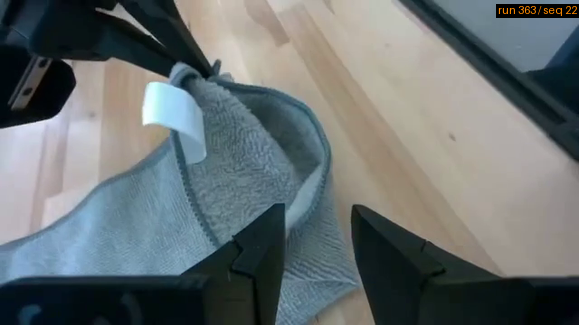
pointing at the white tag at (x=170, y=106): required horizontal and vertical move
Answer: Left 2.3 inches, then up 1.5 inches.
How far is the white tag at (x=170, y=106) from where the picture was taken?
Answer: 4.6 inches.
